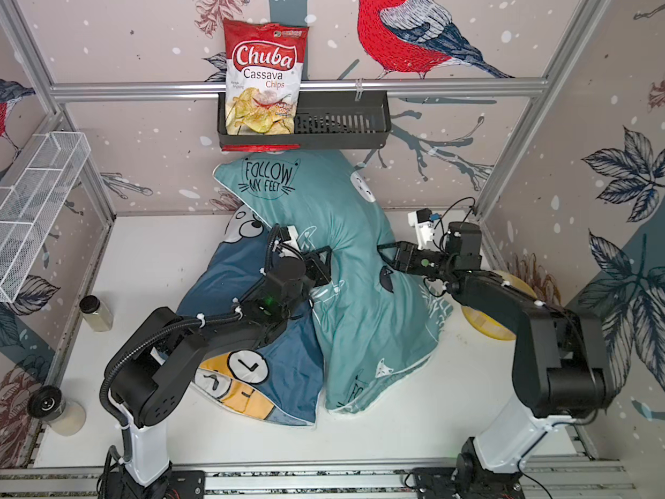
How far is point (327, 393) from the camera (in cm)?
82.8
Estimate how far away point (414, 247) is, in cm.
83.4
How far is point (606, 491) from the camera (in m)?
0.757
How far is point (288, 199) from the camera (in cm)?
86.2
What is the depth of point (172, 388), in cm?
49.1
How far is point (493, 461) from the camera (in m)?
0.627
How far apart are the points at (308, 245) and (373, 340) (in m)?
0.243
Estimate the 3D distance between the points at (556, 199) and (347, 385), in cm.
66.8
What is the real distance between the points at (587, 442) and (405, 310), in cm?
49.3
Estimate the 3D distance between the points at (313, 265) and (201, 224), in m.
0.576
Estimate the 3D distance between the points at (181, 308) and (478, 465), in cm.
66.3
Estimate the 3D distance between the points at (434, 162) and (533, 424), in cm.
79.8
